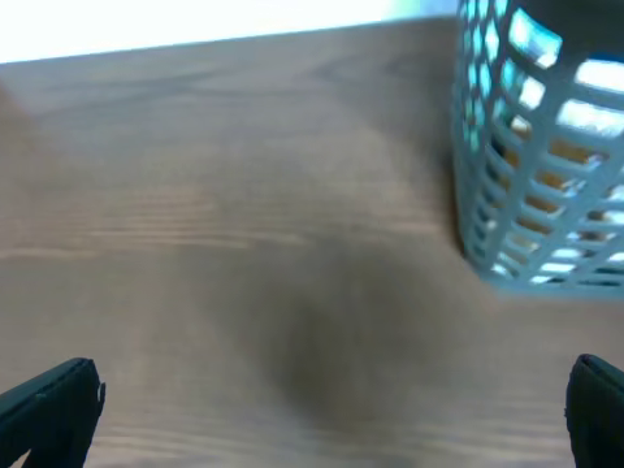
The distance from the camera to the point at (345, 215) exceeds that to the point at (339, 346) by 0.070 metres.
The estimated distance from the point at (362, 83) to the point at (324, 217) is 0.204 metres.
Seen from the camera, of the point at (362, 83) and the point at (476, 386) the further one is the point at (362, 83).
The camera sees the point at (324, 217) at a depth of 0.418 metres.
